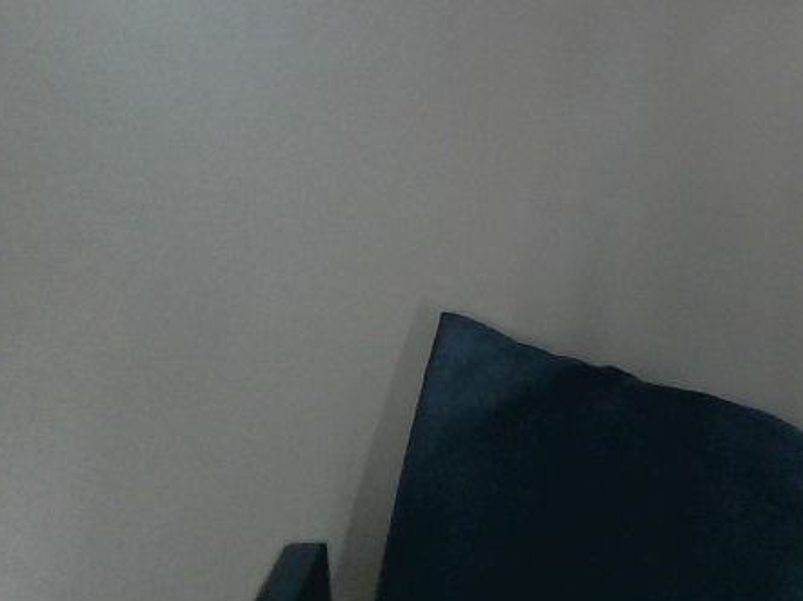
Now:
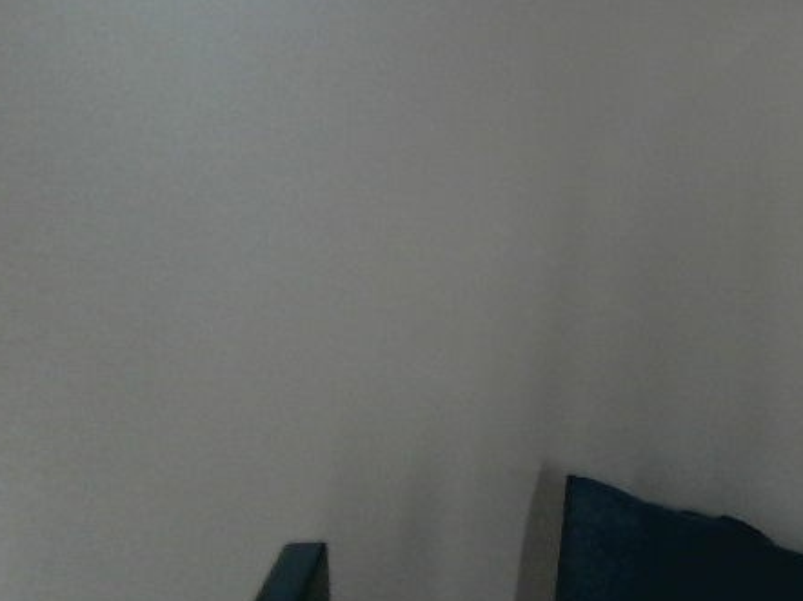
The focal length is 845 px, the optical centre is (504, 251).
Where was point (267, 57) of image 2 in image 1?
[182, 90]
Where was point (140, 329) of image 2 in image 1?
[27, 414]
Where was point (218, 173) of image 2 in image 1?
[122, 227]
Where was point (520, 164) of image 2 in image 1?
[468, 201]
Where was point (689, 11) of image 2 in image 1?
[663, 19]
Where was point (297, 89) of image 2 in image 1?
[215, 127]
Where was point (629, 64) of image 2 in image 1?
[594, 81]
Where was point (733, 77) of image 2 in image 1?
[710, 91]
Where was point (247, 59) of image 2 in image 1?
[160, 94]
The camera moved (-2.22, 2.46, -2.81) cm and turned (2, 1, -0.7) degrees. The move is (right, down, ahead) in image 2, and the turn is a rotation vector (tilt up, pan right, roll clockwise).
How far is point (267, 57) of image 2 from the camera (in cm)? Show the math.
Same point in image 1: (182, 90)
Lens distortion: small
Corrected for the turn = (182, 90) rotated by (-2, -1, 0.7) degrees = (169, 115)
Shift in x = 169 - 267 = -98 px
Pixels from centre = 169 - 504 = -335 px
Depth = (focal length · move right - pixels from centre · move ahead) / shift = (845 · (-2.22) - (-335) · (-2.81)) / (-98) = (-1875.9 - 941.35) / (-98) = -2817.25 / (-98) = 28.7 cm
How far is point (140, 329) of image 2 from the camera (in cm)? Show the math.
Same point in image 1: (27, 414)
Lens distortion: small
Corrected for the turn = (27, 414) rotated by (-2, -1, 0.7) degrees = (2, 441)
Shift in x = 2 - 140 = -138 px
Pixels from centre = 2 - 504 = -502 px
Depth = (focal length · move right - pixels from centre · move ahead) / shift = (845 · (-2.22) - (-502) · (-2.81)) / (-138) = (-1875.9 - 1410.62) / (-138) = -3286.52 / (-138) = 23.8 cm
